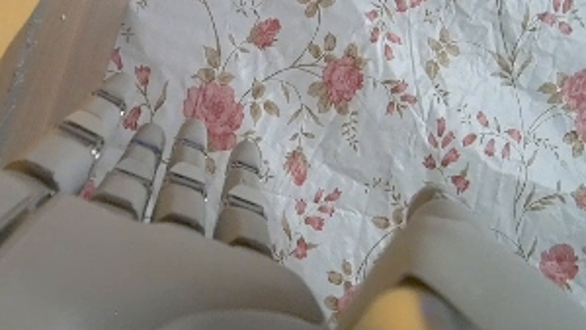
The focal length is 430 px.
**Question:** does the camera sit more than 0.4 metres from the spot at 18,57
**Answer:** No

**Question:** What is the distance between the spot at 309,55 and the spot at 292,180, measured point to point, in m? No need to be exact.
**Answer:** 0.16 metres

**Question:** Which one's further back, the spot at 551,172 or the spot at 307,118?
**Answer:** The spot at 551,172

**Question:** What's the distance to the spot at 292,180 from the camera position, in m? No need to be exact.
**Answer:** 0.59 metres

